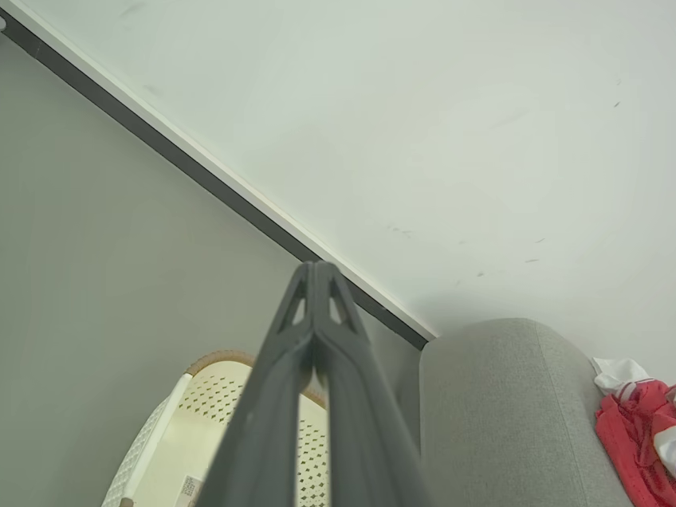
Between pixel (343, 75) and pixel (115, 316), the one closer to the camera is pixel (115, 316).
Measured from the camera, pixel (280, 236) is 0.770 m away.
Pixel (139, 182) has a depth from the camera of 0.625 m.
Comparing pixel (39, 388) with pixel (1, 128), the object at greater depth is pixel (1, 128).
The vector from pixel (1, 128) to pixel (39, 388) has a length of 0.372 m.
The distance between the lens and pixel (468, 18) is 0.518 m.
